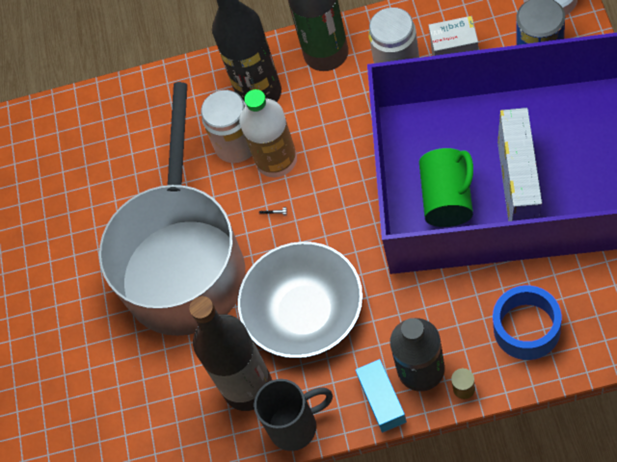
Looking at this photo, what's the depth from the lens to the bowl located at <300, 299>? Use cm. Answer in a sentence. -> The bowl located at <300, 299> has a depth from the camera of 192 centimeters.
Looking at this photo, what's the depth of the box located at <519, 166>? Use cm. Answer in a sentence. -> The box located at <519, 166> has a depth from the camera of 185 centimeters.
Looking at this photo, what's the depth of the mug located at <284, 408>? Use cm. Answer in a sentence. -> The mug located at <284, 408> has a depth from the camera of 184 centimeters.
